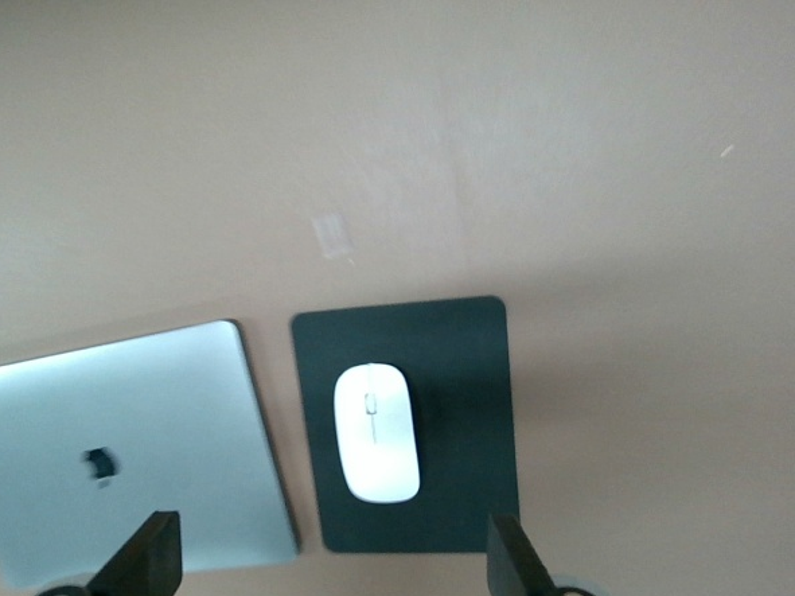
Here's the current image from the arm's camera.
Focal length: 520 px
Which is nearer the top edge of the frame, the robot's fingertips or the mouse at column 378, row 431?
the mouse at column 378, row 431

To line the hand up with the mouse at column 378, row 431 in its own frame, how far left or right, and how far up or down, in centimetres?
1.7 right and 3.6 down

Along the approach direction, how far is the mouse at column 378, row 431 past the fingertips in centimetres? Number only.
23.1

